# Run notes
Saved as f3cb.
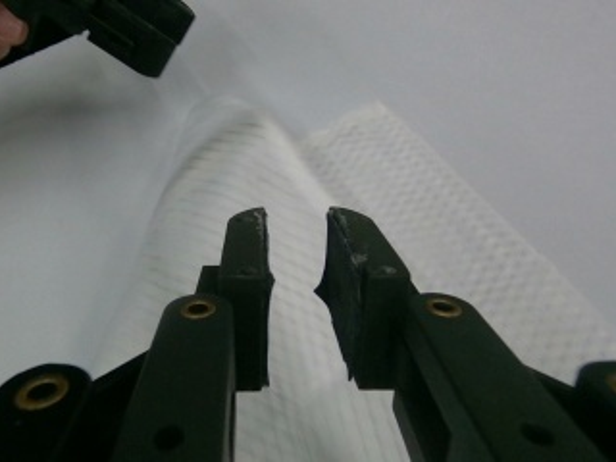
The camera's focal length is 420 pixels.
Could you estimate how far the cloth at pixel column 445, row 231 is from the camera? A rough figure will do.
222 millimetres.
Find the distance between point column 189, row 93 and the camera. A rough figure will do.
300 millimetres.
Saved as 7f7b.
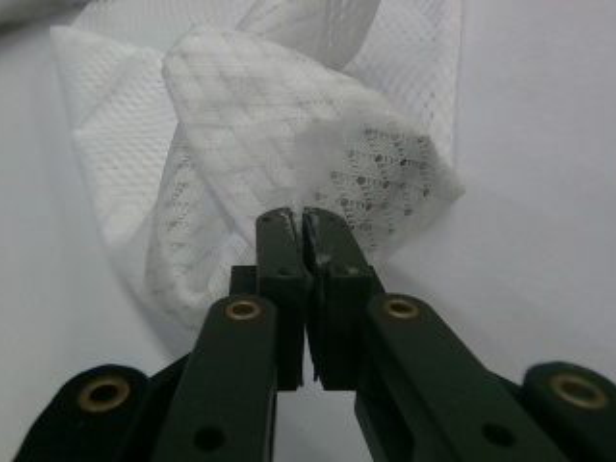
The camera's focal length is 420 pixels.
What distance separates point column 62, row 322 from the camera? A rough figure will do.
182 millimetres.
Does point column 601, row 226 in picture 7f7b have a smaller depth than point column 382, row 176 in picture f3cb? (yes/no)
Yes.
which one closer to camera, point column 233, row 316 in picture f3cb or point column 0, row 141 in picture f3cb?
Point column 233, row 316 in picture f3cb.
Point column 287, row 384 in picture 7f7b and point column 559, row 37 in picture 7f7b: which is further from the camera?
Point column 559, row 37 in picture 7f7b.
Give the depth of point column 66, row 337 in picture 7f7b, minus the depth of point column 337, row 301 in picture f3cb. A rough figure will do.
83 millimetres.
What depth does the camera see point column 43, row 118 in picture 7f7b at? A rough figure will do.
267 millimetres.
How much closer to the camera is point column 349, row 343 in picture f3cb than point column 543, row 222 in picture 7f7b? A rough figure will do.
85 millimetres.
